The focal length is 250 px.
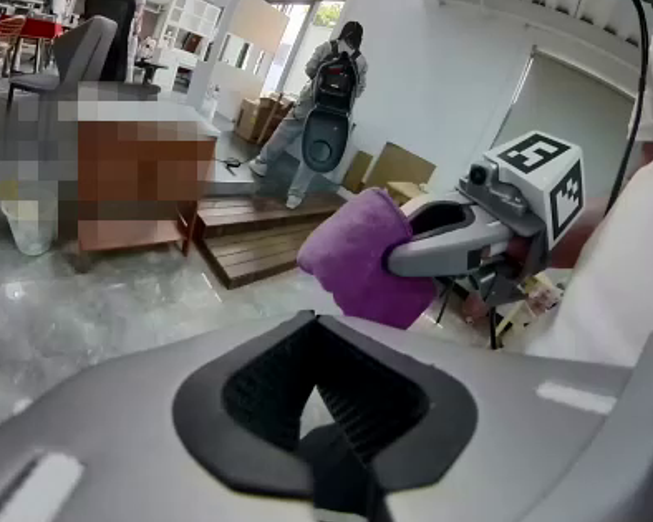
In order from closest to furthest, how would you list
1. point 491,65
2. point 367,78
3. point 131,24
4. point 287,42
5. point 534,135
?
point 534,135 < point 131,24 < point 491,65 < point 367,78 < point 287,42

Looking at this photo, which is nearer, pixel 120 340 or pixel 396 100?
pixel 120 340

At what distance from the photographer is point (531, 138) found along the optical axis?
19.1 cm

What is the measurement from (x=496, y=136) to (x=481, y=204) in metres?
2.756

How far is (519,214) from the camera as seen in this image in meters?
0.180

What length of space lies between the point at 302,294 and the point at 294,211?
2.656ft

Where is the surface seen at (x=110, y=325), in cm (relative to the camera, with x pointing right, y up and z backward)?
(-98.0, -35.8, -96.3)

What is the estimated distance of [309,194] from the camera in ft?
8.867

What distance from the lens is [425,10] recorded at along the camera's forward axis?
1.914 m

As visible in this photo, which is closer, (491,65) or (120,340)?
(120,340)

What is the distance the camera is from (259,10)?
8.225ft

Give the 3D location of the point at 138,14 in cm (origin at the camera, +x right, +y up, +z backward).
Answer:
(-124.0, 149.9, -84.1)

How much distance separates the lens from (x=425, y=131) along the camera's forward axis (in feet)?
8.051

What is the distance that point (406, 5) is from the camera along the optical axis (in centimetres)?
198.0

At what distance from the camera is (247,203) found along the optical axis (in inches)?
76.40

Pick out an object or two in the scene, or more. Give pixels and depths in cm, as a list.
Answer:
- cloth [355,254]: 19.8 cm

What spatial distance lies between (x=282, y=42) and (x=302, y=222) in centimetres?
379.9

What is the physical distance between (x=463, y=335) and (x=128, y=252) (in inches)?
102.74
